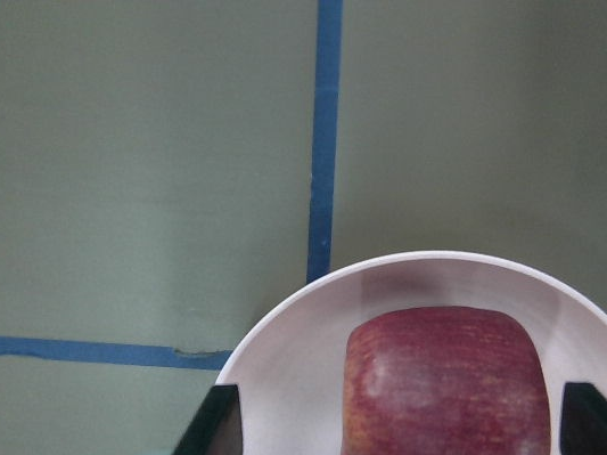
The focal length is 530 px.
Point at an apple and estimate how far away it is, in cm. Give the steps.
Location: (446, 432)
Opposite edges: (343, 413), (549, 413)
Apparent size = 549 - 343 = 206 px
Physical size ≈ 6.5 cm
Distance = focal length * physical size / apparent size = 530 * 6.5 / 206 = 16.7 cm
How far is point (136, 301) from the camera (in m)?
0.24
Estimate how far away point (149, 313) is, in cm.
23.7
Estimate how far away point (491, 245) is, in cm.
22.8
